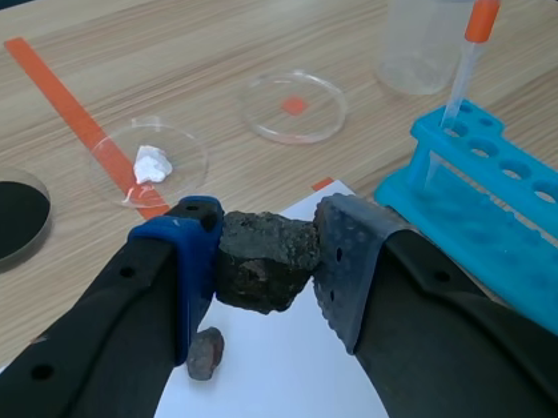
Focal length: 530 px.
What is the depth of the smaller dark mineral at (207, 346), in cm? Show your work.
Actual size ~ 2.8 cm
Edges: (199, 379), (212, 328)
Size in pixels = sqrt((212 - 199)**2 + (379 - 328)**2) = 53 px
Distance = focal length * actual size / size in pixels = 530 * 2.8 / 53 = 28.0 cm
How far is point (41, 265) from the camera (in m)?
0.335
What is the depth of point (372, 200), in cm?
38.0
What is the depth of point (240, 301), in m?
0.149
